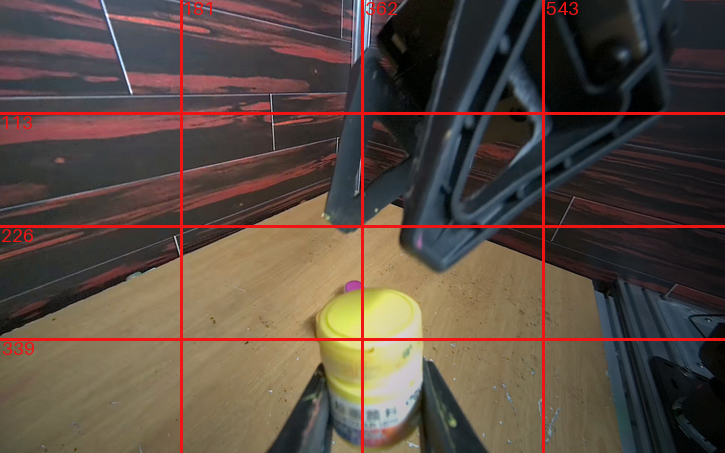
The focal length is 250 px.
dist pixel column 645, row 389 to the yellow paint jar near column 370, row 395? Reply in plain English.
The distance from pixel column 645, row 389 to the yellow paint jar near column 370, row 395 is 19.9 inches.
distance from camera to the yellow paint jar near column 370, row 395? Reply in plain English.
From where the picture was taken, the yellow paint jar near column 370, row 395 is about 2.7 inches away.
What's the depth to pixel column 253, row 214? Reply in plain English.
Pixel column 253, row 214 is at a depth of 23.2 inches.
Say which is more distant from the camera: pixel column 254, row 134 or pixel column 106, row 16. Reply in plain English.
As for pixel column 254, row 134 and pixel column 106, row 16, the farther away is pixel column 254, row 134.
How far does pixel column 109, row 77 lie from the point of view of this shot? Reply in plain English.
Looking through the camera, pixel column 109, row 77 is about 12.7 inches away.
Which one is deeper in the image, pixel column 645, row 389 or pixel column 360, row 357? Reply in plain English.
Given pixel column 360, row 357 and pixel column 645, row 389, the farther one from the lens is pixel column 645, row 389.
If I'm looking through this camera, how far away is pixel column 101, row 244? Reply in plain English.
Pixel column 101, row 244 has a depth from the camera of 14.9 inches.
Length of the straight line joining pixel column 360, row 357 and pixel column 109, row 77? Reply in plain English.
The straight-line distance between pixel column 360, row 357 and pixel column 109, row 77 is 18.5 inches.
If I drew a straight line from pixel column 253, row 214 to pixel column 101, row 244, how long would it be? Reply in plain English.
As the crow flies, pixel column 253, row 214 to pixel column 101, row 244 is 10.0 inches.
